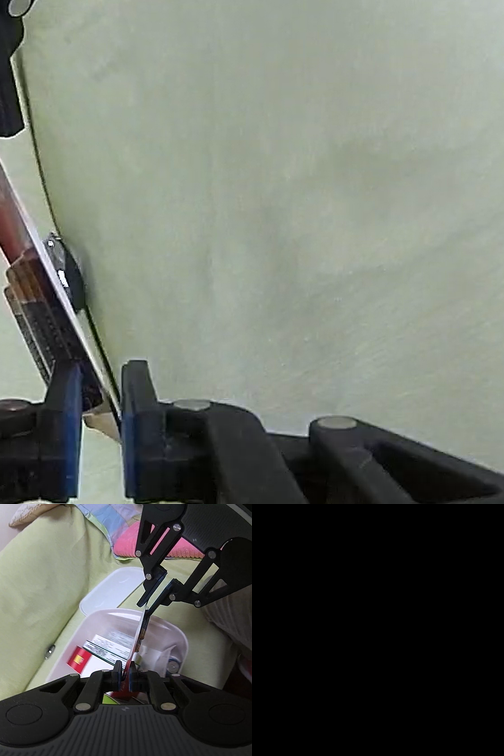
Which is closer to where the photo was taken from, point (x=125, y=98) or point (x=134, y=452)? point (x=134, y=452)
How far away from the viewer does point (x=489, y=324) sit in millimeters? A rough figure will do. Say it as you would aloud. four hundred forty-nine millimetres
Point (x=487, y=84) is how far from the camera in millimeters? A rough figure will do. Say it as you would aloud. four hundred seventy millimetres
What's the distance between point (x=175, y=381) and point (x=487, y=84) in millimeters? A rough figure will do. Say it as you would aloud. three hundred thirty-one millimetres
Depth to point (x=269, y=343), please. Measure in millimeters. A rough figure will do. Say it as you would aloud. five hundred millimetres
